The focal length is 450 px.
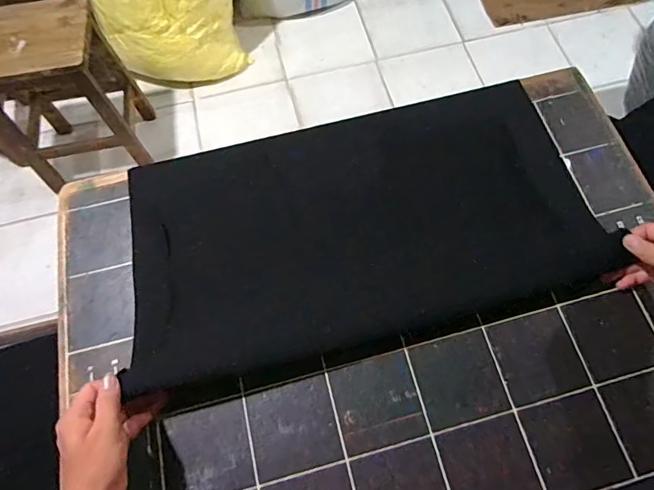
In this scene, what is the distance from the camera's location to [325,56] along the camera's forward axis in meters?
2.017

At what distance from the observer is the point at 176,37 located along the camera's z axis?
1.750m

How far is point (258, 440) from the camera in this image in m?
0.516

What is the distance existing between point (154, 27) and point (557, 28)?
1.704 metres

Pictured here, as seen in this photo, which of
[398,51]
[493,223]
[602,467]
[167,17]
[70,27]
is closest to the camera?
[602,467]

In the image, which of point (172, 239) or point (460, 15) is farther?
point (460, 15)

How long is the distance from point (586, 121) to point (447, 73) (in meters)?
1.423

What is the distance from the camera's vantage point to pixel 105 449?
441mm

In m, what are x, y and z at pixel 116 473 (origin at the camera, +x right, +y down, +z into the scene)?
(-0.200, 0.218, 0.446)

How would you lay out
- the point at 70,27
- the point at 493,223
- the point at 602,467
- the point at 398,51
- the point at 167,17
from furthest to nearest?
the point at 398,51
the point at 167,17
the point at 70,27
the point at 493,223
the point at 602,467

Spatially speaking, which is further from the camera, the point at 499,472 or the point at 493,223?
the point at 493,223

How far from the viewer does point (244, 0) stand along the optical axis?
203.3 cm

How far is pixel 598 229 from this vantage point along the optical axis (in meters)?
0.573

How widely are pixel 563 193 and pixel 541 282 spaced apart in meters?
0.135

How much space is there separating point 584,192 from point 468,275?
0.208m

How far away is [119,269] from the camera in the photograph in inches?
23.98

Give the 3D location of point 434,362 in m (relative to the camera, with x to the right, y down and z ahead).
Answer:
(0.129, 0.141, 0.530)

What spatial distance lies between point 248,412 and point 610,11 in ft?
7.430

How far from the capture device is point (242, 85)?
1.999 metres

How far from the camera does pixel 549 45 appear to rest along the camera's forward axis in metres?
1.988

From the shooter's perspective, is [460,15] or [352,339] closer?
[352,339]

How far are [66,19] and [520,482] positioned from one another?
5.235ft

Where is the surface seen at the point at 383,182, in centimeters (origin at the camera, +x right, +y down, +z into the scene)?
(7.8, -8.5, 60.8)
